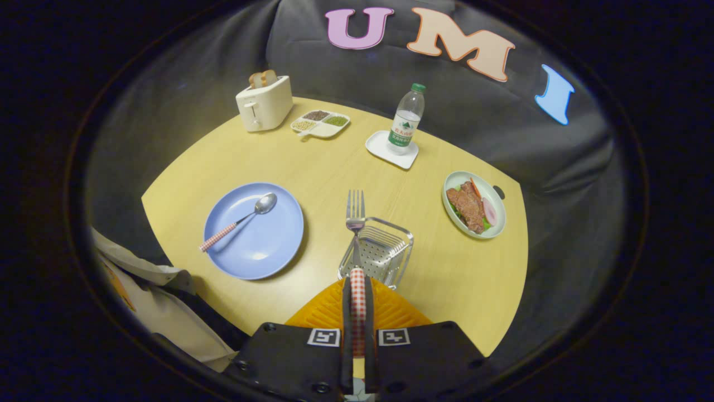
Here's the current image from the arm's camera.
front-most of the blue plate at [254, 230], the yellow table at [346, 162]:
blue plate
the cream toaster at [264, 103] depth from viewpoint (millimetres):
372
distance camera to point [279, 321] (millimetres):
234
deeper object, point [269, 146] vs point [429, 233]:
point [269, 146]
